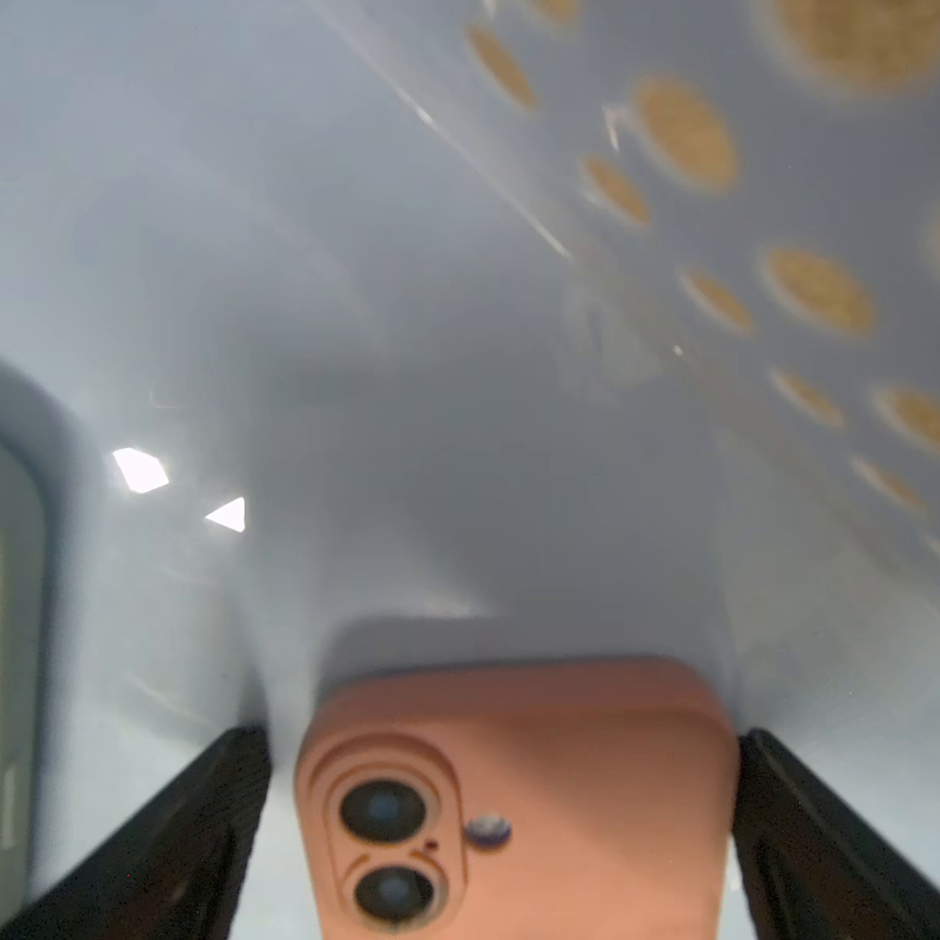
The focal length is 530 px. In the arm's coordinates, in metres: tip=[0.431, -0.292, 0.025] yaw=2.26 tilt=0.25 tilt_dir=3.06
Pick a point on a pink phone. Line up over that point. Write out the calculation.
Pink phone: at (517, 800)
Going straight down, the gripper lands at: (502, 753)
Offset right in the picture ~ 0.001 m
Offset up in the picture ~ 0.002 m
Picture right, in the arm's axes = (cos(yaw), sin(yaw)) = (cos(2.26), sin(2.26)) = (-0.636, 0.772)
Picture up, in the arm's axes = (-sin(yaw), cos(yaw)) = (-0.772, -0.636)
Move = offset right * picture right + offset up * picture up = 0.001 * (-0.636, 0.772) + 0.002 * (-0.772, -0.636) = (-0.002, -0.001) m
Target = tip + move = (0.431, -0.292) + (-0.002, -0.001) = (0.429, -0.293) m
Distance to move = sqrt((-0.002)**2 + (-0.001)**2) = 0.002 m
Lined up already (within 0.02 m)? 0.002 < 0.02, so yes
